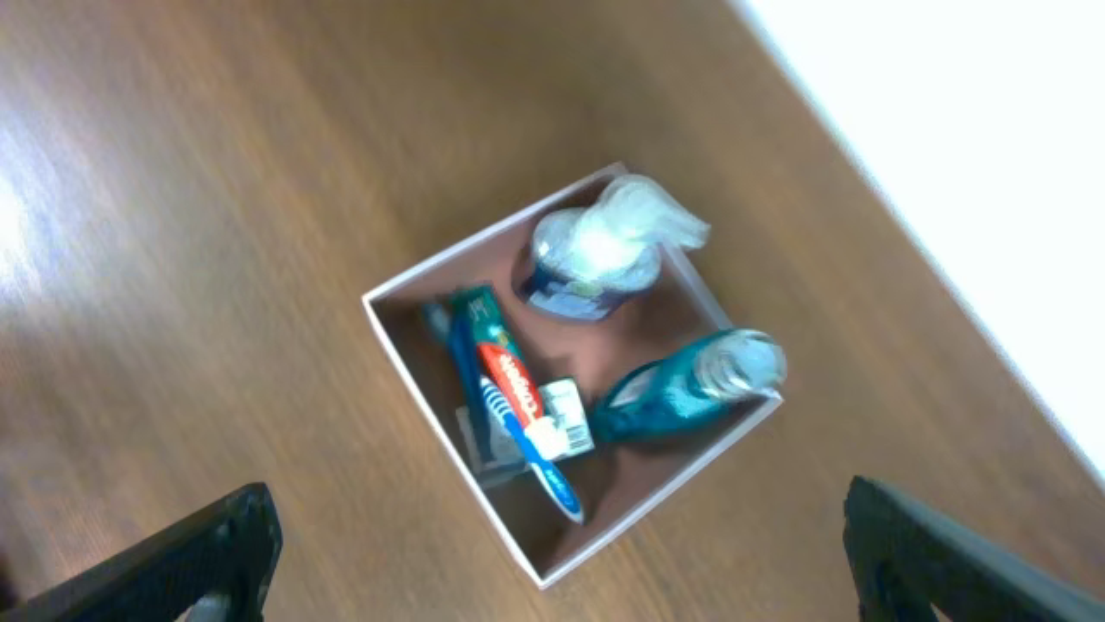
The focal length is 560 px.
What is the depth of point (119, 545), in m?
0.346
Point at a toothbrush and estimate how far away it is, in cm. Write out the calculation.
Pixel: (549, 477)
Edges: (480, 380), (583, 522)
Apparent size = √((583 − 480)² + (522 − 380)²) = 175 px
Real size ≈ 11.6 cm
Depth = focal length × real size ÷ apparent size = 560 × 11.6 ÷ 175 = 37.1 cm
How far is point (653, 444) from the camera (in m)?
0.421
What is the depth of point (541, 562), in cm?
34.3
